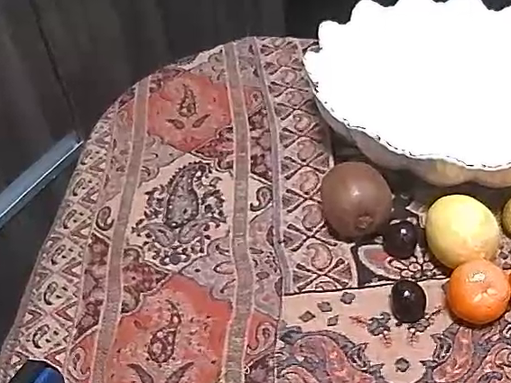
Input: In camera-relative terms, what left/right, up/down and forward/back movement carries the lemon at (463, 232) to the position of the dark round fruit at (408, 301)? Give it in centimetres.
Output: left by 4.1, down by 4.9, back by 0.5
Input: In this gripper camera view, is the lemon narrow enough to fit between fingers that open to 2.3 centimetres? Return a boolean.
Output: false
